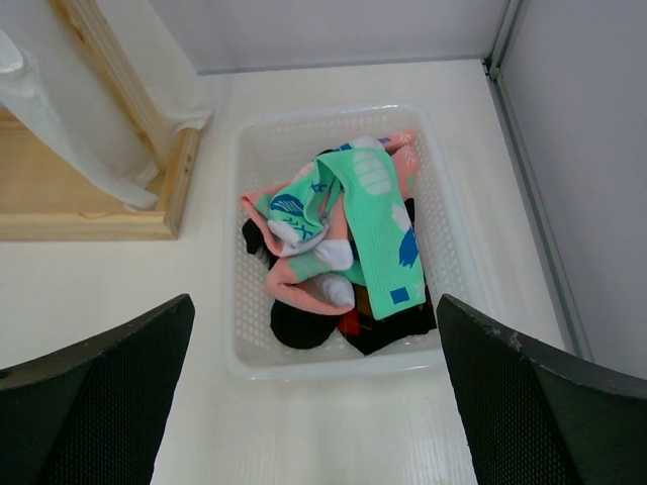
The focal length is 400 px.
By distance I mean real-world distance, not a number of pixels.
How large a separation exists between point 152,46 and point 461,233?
0.459 meters

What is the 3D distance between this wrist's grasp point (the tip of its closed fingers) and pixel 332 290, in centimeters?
30.7

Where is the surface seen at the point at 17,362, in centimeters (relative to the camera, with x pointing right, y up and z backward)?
(-39.0, -14.8, -50.0)

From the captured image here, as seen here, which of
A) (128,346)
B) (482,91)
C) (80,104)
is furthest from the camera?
(482,91)

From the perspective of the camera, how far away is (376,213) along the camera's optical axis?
442 millimetres

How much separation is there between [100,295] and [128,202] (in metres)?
0.137

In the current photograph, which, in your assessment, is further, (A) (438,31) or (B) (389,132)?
(A) (438,31)

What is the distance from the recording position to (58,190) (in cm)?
63.0

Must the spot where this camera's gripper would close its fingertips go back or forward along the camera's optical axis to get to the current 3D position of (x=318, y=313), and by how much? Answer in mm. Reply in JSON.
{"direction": "forward", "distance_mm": 288}

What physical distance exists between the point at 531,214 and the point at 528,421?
1.795ft

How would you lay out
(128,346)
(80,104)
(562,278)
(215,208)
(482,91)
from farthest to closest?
(482,91)
(215,208)
(562,278)
(80,104)
(128,346)

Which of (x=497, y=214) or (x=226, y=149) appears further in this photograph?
(x=226, y=149)

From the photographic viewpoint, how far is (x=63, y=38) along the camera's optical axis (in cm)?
38.3

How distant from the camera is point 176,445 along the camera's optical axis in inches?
17.37

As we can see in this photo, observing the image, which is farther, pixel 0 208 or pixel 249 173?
pixel 0 208

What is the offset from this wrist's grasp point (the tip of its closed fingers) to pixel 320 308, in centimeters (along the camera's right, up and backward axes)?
(0.1, -4.8, -28.0)

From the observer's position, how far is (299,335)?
0.470 metres

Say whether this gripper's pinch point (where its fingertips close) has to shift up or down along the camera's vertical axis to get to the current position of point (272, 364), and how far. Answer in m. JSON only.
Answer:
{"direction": "down", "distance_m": 0.113}

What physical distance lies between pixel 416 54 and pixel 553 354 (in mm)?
767

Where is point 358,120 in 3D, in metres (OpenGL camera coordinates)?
(0.048, 0.173, -0.546)

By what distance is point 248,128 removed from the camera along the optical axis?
0.533 m

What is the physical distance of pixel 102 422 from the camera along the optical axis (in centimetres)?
8.6

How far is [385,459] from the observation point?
0.421 m

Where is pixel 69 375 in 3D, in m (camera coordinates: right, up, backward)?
(-0.048, -0.025, -0.075)

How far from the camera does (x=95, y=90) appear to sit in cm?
43.7

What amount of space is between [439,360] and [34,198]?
2.132 feet

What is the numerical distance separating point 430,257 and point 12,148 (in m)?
0.724
